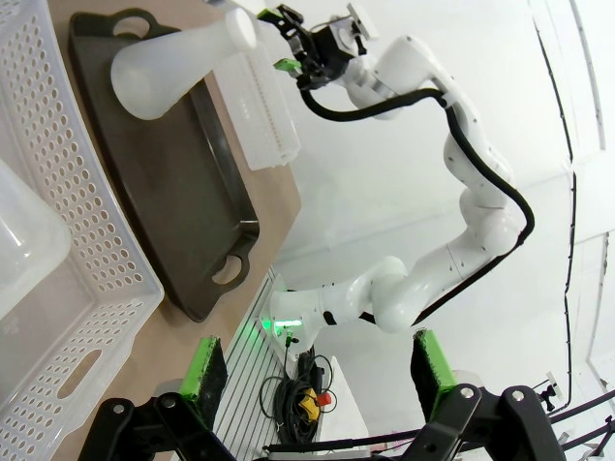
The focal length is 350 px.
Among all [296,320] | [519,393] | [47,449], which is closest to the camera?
[519,393]

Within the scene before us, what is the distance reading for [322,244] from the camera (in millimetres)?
1897

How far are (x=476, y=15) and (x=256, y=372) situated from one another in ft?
5.62

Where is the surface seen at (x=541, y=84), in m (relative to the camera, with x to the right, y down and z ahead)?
(1.173, -0.734, 1.375)

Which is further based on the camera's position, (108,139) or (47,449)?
(108,139)

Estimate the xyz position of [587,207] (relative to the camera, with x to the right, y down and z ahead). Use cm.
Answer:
(164.2, -13.9, 159.2)

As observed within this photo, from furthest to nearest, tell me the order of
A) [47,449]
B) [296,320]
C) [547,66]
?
1. [547,66]
2. [296,320]
3. [47,449]

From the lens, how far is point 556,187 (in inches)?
62.47

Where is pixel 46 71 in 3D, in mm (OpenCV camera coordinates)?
(-202, -124, 198)

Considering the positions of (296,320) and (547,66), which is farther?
(547,66)

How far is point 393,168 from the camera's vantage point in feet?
5.58

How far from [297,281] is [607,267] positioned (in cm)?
207.1

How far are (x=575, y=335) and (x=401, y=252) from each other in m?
1.60

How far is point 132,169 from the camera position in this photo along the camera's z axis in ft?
1.21

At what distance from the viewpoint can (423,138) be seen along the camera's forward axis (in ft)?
5.32

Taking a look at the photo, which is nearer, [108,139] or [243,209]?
[108,139]

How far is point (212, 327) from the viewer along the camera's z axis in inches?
17.84

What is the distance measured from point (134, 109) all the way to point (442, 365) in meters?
0.41

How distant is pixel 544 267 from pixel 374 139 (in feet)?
4.27

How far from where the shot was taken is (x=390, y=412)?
7.339 feet

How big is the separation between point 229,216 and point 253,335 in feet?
1.33

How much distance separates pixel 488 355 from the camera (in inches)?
81.65

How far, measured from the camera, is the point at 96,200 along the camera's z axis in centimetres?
24.0
